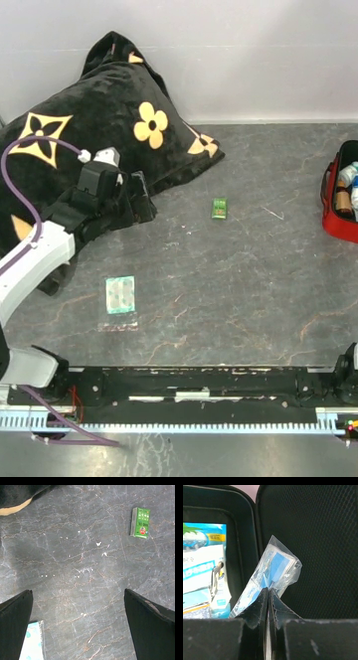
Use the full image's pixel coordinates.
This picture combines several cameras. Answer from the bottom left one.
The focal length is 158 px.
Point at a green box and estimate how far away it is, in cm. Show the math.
Location: (140, 522)
Opposite edges: (138, 537), (141, 508)
Apparent size = √((141 − 138)² + (537 − 508)²) = 29 px
True size ≈ 5.8 cm
Distance = focal length × true size ÷ apparent size = 158 × 5.8 ÷ 29 = 31.6 cm
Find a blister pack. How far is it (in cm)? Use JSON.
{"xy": [32, 641], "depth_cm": 27.9}
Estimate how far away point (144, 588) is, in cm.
36.5
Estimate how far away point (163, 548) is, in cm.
37.4
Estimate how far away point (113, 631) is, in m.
0.346
